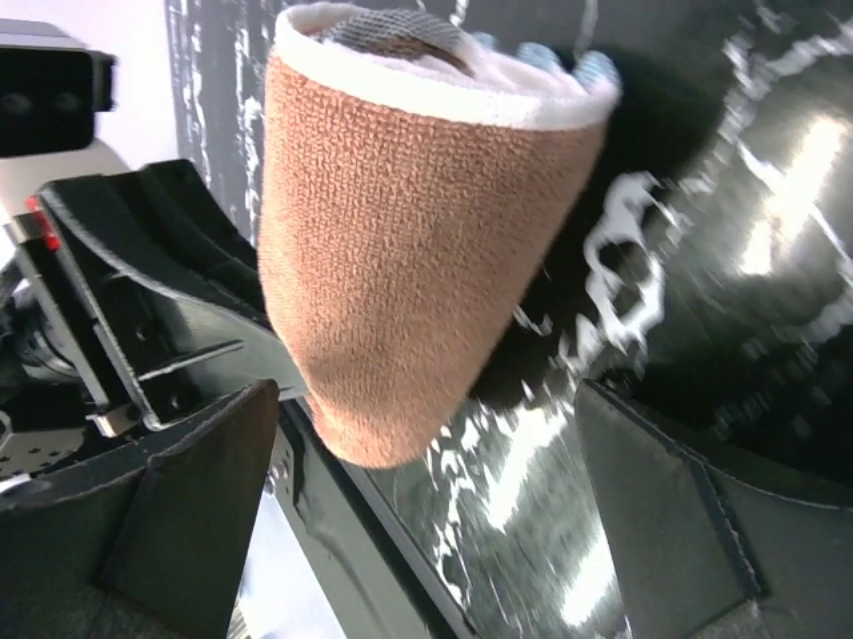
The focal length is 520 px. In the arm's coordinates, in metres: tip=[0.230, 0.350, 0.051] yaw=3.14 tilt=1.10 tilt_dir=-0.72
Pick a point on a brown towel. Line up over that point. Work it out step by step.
Brown towel: pixel (421, 185)
Going straight down, the gripper lands at: (432, 391)
Error right in the picture ≈ 0.028 m, after correcting for the viewing angle (in raw pixels, the point is left of the landing spot)
Error up in the picture ≈ 0.056 m
Picture right, in the arm's axes = (cos(yaw), sin(yaw)) = (cos(3.14), sin(3.14)) = (-1.000, 0.002)
Picture up, in the arm's axes = (-sin(yaw), cos(yaw)) = (-0.002, -1.000)
Move = error right × picture right + error up × picture up = 0.028 × (-1.000, 0.002) + 0.056 × (-0.002, -1.000) = (-0.028, -0.056) m
Goal = tip + move = (0.230, 0.350) + (-0.028, -0.056) = (0.202, 0.294) m
Length of the move = √((-0.028)² + (-0.056)²) = 0.063 m
Lined up already (within 0.02 m)? 0.063 ≥ 0.02, so no
